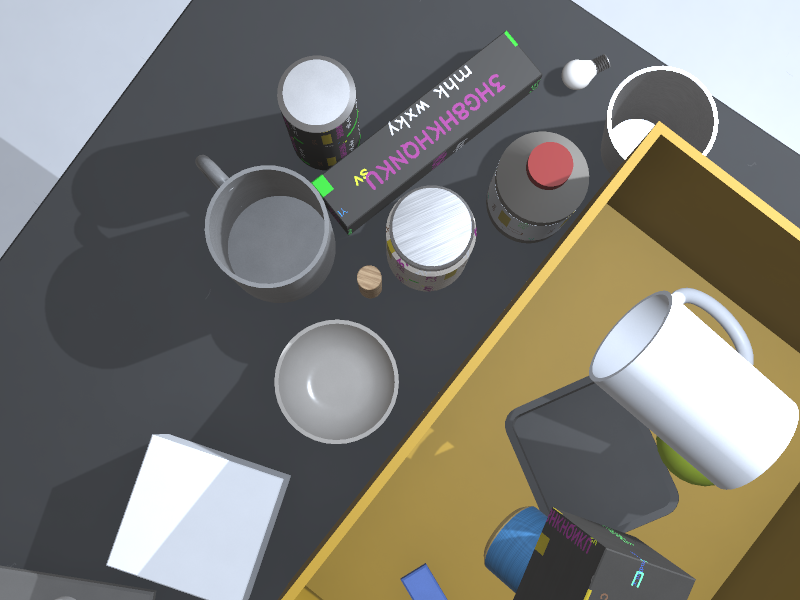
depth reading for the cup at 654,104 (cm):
94.6
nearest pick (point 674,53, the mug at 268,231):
mug at 268,231
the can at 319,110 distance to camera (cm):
84.4
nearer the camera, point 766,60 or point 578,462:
point 578,462
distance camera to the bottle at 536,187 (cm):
85.0
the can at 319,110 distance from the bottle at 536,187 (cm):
15.4
